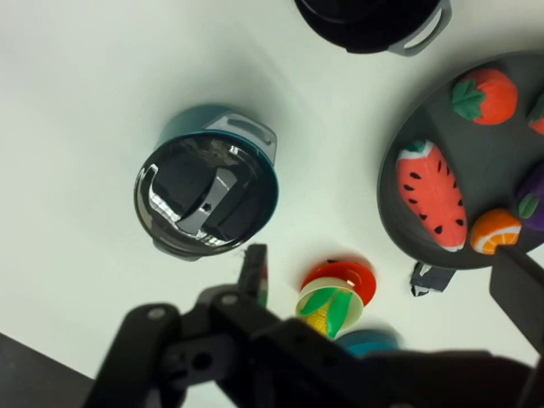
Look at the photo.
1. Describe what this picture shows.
A robot gripper hangs over a white table holding a lidded pot, a dark pan, a dark round dish of toy fruit and vegetables, and a cup with a toy corn cob in it.
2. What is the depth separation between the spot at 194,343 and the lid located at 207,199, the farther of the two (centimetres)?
23.1
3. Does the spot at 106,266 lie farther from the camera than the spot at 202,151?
yep
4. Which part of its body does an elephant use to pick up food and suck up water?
An elephant uses its trunk.
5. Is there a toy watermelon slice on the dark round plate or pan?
Yes, a red watermelon slice with black seeds is lying on it.
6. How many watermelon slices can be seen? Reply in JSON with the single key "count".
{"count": 1}
